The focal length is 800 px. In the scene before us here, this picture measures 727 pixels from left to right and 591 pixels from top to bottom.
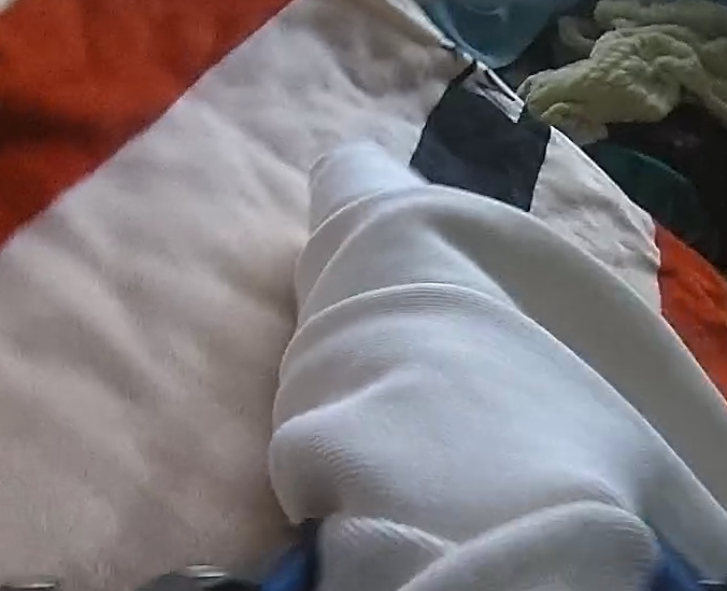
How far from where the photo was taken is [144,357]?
21.9 centimetres

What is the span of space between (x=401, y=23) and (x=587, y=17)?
103.1cm

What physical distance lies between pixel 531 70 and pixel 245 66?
1.089 metres

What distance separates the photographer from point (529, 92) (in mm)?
1303

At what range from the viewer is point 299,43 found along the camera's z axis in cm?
46.0

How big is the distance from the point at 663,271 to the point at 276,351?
418 millimetres

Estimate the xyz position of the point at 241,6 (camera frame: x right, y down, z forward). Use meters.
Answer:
(-0.074, -0.166, 0.440)

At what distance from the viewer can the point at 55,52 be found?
0.290 m

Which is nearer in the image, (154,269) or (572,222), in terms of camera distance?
(154,269)

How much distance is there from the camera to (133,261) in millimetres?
246

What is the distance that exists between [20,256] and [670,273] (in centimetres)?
50.2

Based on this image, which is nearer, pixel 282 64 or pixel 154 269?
pixel 154 269

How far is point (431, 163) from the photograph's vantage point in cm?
48.6

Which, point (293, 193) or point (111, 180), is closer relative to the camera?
point (111, 180)

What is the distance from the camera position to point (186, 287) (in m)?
0.253

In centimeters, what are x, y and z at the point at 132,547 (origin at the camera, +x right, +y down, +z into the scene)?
(-5.5, 5.7, 17.4)

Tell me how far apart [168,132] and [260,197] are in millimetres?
48

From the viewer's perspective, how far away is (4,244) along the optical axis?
0.215 metres

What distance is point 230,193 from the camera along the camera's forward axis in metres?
0.310

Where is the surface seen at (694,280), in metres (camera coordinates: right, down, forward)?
(0.264, -0.014, 0.605)

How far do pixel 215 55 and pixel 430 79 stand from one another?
0.202 meters

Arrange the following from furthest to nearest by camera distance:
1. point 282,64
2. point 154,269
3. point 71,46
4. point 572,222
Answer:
point 572,222 → point 282,64 → point 71,46 → point 154,269

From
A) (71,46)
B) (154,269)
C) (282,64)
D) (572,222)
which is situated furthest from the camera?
(572,222)
